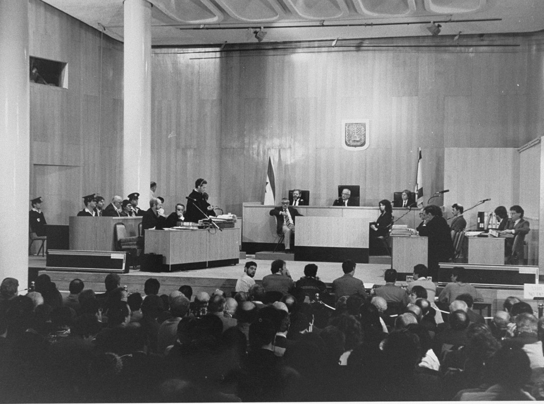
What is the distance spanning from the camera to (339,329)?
13.2 ft

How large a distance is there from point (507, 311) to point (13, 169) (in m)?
5.73

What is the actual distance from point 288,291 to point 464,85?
9.28 metres

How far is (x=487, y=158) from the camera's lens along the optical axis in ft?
40.3

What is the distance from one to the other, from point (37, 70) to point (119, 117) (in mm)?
2329

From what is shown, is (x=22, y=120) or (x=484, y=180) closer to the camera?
(x=22, y=120)

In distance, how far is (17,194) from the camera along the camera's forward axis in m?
7.37

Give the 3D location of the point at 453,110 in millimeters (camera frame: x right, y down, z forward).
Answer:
(4034, -2020, 13391)

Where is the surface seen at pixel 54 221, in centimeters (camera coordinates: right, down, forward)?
(-440, 40, 1223)

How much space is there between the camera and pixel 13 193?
7.33 meters

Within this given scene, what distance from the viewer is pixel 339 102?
13.9 metres

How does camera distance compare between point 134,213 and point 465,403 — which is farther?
point 134,213

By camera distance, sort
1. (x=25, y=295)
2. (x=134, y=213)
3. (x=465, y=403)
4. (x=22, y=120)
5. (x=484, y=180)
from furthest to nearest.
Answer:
(x=484, y=180) > (x=134, y=213) > (x=22, y=120) > (x=25, y=295) > (x=465, y=403)

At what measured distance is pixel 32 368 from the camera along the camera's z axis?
3852 mm

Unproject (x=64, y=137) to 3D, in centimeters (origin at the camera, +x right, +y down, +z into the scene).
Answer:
(-425, -131, 1238)

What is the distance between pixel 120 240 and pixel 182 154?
18.6 ft

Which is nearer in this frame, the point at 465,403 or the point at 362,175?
the point at 465,403

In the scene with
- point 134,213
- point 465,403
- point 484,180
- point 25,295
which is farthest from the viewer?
point 484,180

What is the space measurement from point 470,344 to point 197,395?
68.4 inches

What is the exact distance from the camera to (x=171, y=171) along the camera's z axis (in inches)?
567

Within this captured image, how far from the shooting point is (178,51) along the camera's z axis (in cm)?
1441

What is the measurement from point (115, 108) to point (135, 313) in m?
10.1

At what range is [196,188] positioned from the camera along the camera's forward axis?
10.0m
